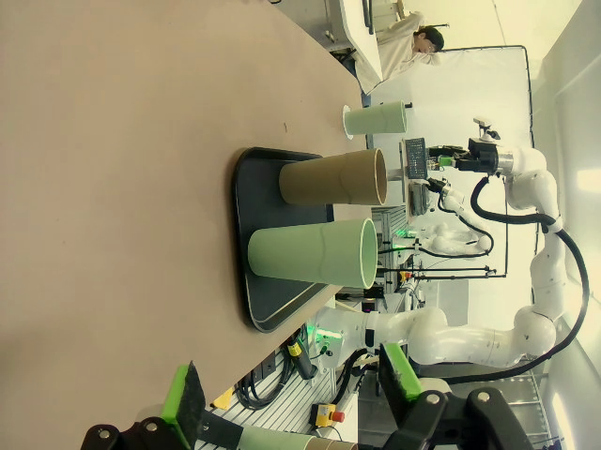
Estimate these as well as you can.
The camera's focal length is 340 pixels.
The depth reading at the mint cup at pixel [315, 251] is 40.2 centimetres.
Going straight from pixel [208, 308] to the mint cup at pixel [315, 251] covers 14.2 centimetres.
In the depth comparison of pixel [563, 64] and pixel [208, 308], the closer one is pixel [208, 308].
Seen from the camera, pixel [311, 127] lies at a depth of 66.6 centimetres.
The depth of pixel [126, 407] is 26.1 centimetres.
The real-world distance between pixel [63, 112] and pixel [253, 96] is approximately 30.0 centimetres.
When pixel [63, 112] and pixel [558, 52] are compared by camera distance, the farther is pixel [558, 52].
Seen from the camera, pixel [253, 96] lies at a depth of 46.6 centimetres.
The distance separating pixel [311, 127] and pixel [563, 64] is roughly 348.9 centimetres.
